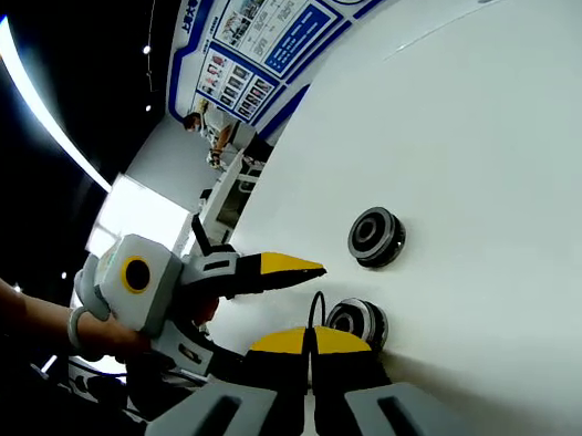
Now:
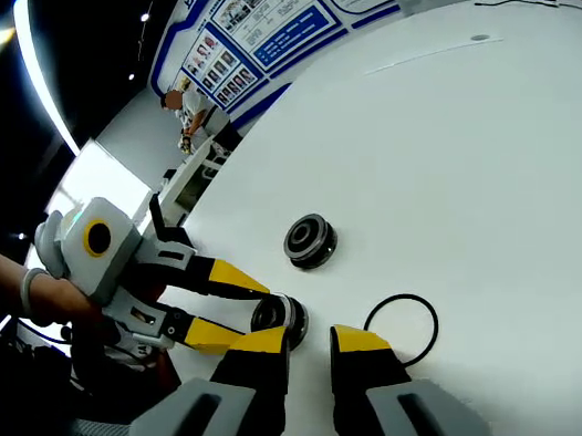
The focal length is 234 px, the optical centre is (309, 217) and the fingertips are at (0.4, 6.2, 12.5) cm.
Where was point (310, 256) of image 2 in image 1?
[380, 253]
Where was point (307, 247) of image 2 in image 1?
[375, 244]
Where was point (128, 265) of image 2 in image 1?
[175, 290]
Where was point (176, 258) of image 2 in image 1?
[222, 266]
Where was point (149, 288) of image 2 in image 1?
[202, 307]
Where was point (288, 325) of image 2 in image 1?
[369, 332]
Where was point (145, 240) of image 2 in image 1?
[186, 265]
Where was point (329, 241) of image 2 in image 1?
[398, 234]
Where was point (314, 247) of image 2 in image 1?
[384, 243]
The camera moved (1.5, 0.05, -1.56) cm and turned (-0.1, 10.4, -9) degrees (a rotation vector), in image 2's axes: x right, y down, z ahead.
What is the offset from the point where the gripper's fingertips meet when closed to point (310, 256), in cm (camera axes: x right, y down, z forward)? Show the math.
Same point in image 1: (380, 253)
Lens distortion: too large to triangulate
Estimated depth ≈ 17.2 cm
Right of the camera = (x - centre x) · depth / focal length = (310 - 309) · 17.2 / 234 = 0.1 cm
Down from the camera = (y - centre y) · depth / focal length = (256 - 217) · 17.2 / 234 = 2.9 cm
Offset = (right, down, depth) - fingertips = (0.1, 2.9, 17.2) - (0.4, 6.2, 12.5) = (-0.3, -3.3, 4.7) cm
Would closing now pinch that exact spot? no
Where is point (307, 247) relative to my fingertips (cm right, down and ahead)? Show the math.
Same point in image 1: (375, 244)
Lens distortion: too large to triangulate
Estimated depth ≈ 17.4 cm
Right of the camera = (x - centre x) · depth / focal length = (307 - 309) · 17.4 / 234 = -0.1 cm
Down from the camera = (y - centre y) · depth / focal length = (247 - 217) · 17.4 / 234 = 2.2 cm
Offset = (right, down, depth) - fingertips = (-0.1, 2.2, 17.4) - (0.4, 6.2, 12.5) = (-0.5, -4.0, 4.9) cm
Would closing now pinch that exact spot? no
